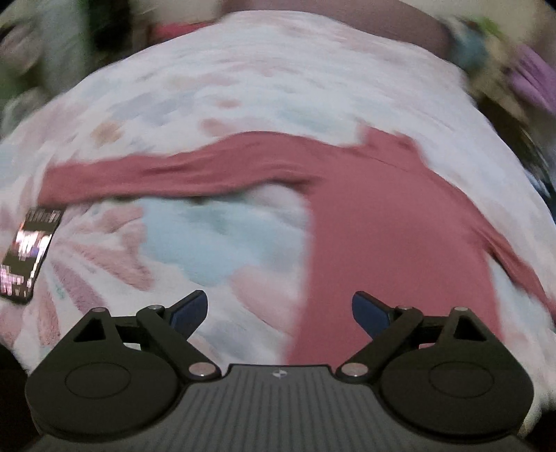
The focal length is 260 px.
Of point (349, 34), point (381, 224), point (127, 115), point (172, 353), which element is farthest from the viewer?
point (349, 34)

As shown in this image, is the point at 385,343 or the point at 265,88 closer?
the point at 385,343

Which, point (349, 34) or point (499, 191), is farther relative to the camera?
point (349, 34)

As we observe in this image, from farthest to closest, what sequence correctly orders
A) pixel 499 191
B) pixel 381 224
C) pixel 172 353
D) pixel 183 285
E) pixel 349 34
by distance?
pixel 349 34, pixel 499 191, pixel 381 224, pixel 183 285, pixel 172 353

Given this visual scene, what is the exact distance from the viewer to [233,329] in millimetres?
210

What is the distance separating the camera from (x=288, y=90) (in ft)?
1.974

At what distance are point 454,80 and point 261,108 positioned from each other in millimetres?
1383

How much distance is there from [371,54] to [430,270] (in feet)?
4.545

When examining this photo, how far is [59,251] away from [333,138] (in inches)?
19.16

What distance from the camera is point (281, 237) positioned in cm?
30.2

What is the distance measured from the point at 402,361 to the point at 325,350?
163 millimetres

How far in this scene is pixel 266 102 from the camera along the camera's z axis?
52.8 centimetres

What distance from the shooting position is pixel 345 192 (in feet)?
1.195

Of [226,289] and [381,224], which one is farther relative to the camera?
[381,224]

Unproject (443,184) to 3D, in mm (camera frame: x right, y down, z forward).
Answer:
(341, -94, 454)

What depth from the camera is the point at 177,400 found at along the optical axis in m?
0.049

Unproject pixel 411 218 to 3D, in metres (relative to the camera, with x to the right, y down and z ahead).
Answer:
(0.200, -0.017, 0.355)

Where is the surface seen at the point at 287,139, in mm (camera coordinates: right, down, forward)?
(16, -150, 417)

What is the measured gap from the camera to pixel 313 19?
1248 mm

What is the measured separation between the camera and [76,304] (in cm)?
19.0

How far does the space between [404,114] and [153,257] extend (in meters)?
0.747

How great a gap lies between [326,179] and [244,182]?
0.120 m

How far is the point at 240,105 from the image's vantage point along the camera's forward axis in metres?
0.496
